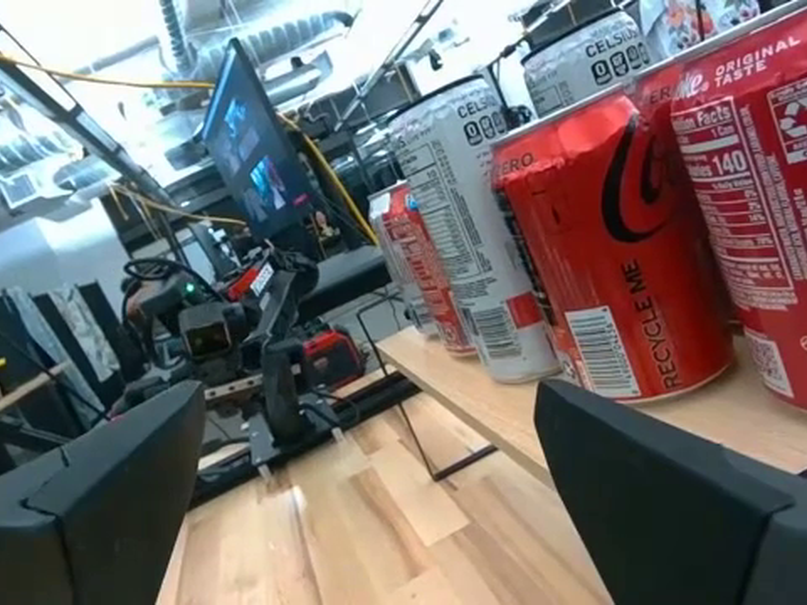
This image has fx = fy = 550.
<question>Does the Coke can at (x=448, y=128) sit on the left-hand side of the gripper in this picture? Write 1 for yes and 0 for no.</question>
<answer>0</answer>
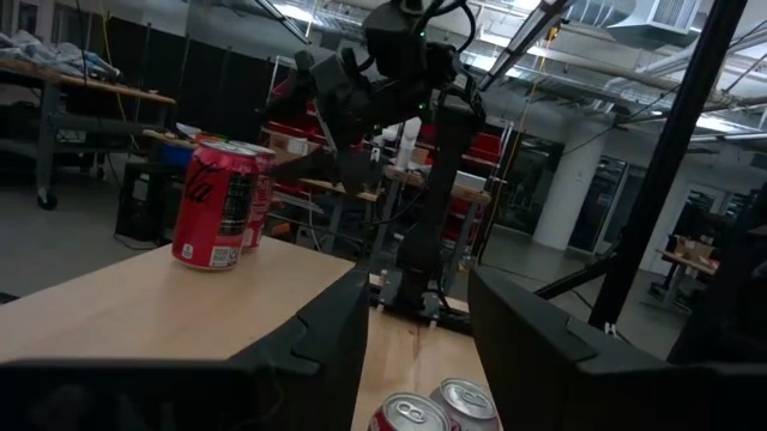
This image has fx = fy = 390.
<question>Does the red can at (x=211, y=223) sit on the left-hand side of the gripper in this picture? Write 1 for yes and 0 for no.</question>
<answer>1</answer>
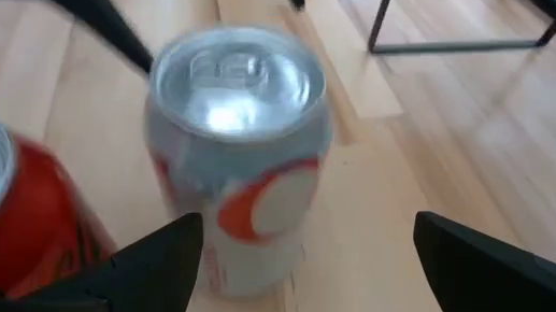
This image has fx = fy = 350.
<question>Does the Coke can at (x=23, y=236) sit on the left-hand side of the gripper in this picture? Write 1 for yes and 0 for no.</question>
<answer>1</answer>
